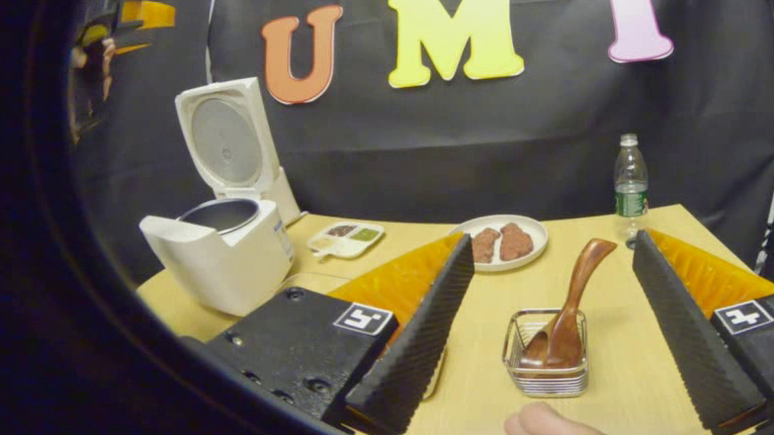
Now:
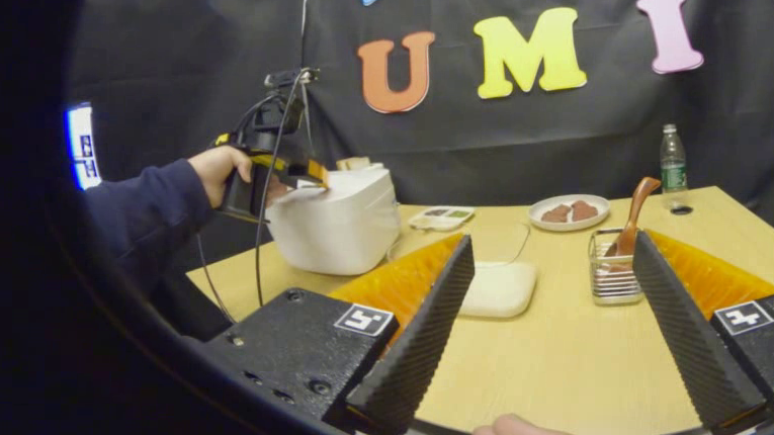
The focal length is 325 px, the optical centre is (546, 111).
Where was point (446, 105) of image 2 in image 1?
[353, 95]
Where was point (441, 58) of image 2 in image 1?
[349, 37]
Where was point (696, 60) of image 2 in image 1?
[664, 48]
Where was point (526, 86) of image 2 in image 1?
[447, 73]
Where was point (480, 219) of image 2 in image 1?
[389, 242]
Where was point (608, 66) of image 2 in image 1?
[552, 50]
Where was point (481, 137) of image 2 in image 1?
[393, 136]
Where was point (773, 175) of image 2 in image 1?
[742, 187]
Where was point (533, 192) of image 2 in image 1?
[455, 208]
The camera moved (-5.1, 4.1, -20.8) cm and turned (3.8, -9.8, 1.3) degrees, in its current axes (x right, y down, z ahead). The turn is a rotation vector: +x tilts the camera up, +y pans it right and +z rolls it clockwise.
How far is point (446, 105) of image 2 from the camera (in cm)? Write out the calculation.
In image 1: (353, 95)
Lens distortion: too large to triangulate
Depth ≈ 103.3 cm
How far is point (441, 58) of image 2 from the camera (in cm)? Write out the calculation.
In image 1: (349, 37)
Lens distortion: too large to triangulate
Depth ≈ 103.8 cm
